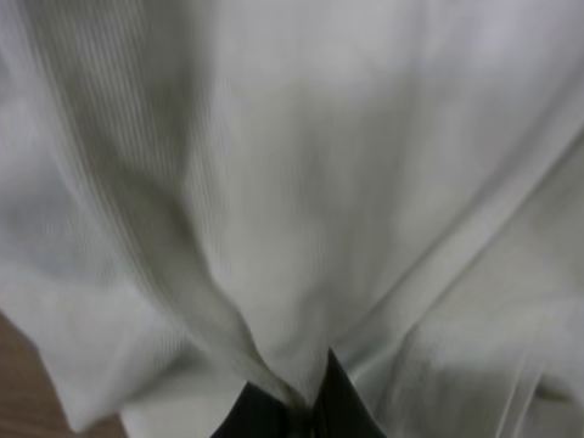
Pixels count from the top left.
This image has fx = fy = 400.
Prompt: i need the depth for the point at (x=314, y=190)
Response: 10.3 cm

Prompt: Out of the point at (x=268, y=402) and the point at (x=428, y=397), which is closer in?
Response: the point at (x=268, y=402)

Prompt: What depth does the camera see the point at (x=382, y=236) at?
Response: 10.3 cm

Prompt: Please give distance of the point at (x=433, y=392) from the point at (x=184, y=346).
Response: 6.7 cm

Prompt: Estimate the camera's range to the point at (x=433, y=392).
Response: 10.1 cm

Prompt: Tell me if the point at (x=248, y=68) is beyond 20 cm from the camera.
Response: no

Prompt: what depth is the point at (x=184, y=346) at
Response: 10.7 cm

